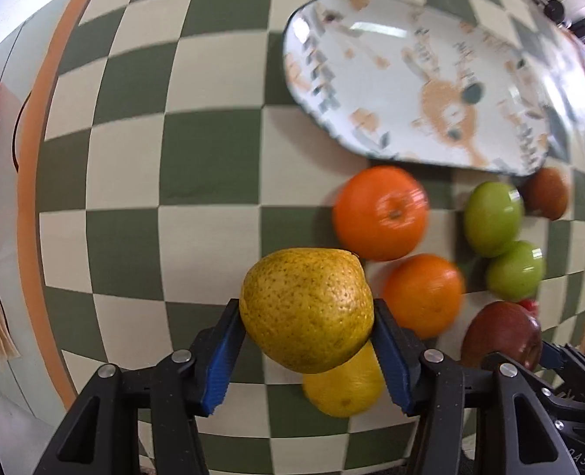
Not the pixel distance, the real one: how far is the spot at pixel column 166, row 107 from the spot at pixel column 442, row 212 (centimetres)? around 23.1 cm
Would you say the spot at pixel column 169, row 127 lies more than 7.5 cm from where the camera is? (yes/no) yes
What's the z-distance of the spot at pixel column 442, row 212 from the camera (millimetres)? around 187 mm
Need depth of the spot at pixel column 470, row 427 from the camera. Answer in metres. around 0.214 m
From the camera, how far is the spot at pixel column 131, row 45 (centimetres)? around 16.2 cm
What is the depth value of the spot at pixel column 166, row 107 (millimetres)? around 172 mm
